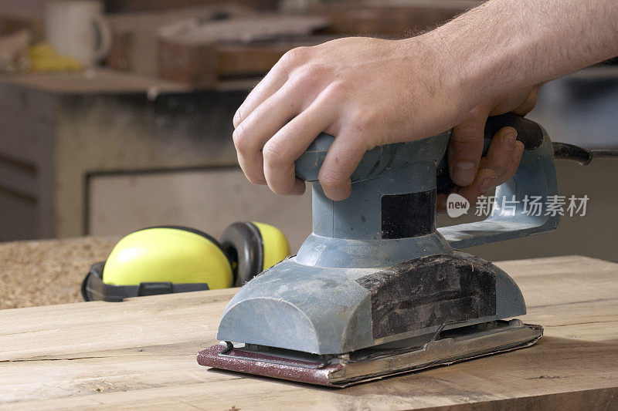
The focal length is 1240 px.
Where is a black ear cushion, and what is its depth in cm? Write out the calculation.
Position in the image: (243, 250)
Opposite edges: (239, 223), (247, 281)
Size in the image = √((247 − 239)² + (281 − 223)²) = 59 px
Real size ≈ 4.9 cm
Distance = focal length × real size / size in the image = 1240 × 4.9 / 59 = 103.0 cm
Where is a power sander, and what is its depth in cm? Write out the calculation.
Position in the image: (389, 271)
Opposite edges: (201, 364), (553, 179)
Size in the image = √((553 − 201)² + (364 − 179)²) = 398 px
Real size ≈ 24.4 cm
Distance = focal length × real size / size in the image = 1240 × 24.4 / 398 = 76.0 cm
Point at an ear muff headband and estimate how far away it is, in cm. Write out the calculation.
Position in the image: (127, 291)
Opposite edges: (81, 286), (206, 289)
Size in the image = √((206 − 81)² + (289 − 286)²) = 125 px
Real size ≈ 9.8 cm
Distance = focal length × real size / size in the image = 1240 × 9.8 / 125 = 97.2 cm
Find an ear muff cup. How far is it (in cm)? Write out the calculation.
Position in the image: (159, 264)
Opposite edges: (85, 278), (224, 254)
Size in the image = √((224 − 85)² + (278 − 254)²) = 141 px
Real size ≈ 11.1 cm
Distance = focal length × real size / size in the image = 1240 × 11.1 / 141 = 97.6 cm
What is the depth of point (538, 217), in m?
0.86
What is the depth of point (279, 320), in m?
0.73
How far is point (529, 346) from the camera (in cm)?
80.1
